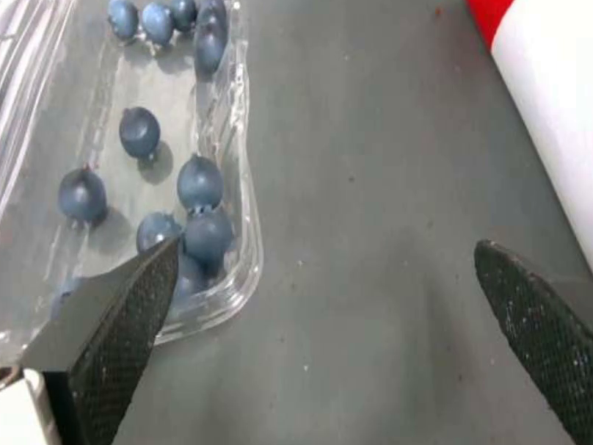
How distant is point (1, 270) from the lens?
0.157 meters

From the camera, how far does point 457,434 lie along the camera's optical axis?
0.123 meters

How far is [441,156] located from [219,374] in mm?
138

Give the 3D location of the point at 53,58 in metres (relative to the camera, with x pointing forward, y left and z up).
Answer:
(0.234, 0.162, 0.082)

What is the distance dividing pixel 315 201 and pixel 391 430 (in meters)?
0.085

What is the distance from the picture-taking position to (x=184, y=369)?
0.446ft

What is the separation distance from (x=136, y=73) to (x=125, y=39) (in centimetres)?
3.1

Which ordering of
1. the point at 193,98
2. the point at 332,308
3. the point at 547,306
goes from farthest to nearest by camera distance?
1. the point at 193,98
2. the point at 332,308
3. the point at 547,306

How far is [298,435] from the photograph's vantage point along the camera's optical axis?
4.88 inches

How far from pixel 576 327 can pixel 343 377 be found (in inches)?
3.05

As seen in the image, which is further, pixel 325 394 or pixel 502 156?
pixel 502 156

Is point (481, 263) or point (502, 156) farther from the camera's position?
point (502, 156)

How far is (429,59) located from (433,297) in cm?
13.4

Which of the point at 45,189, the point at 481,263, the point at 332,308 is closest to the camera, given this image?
the point at 481,263

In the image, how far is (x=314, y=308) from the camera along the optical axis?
0.148m

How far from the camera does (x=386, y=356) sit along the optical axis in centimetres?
13.7

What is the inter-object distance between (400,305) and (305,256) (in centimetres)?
4.4

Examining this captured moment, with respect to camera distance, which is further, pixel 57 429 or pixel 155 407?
pixel 155 407

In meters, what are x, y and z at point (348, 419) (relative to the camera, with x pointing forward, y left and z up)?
(0.126, -0.018, -0.054)

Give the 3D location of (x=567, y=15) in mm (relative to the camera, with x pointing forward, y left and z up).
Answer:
(145, -111, 64)

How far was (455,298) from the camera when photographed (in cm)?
14.8

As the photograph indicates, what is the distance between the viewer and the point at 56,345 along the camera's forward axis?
0.071 metres

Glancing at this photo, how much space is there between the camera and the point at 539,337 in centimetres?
8.7
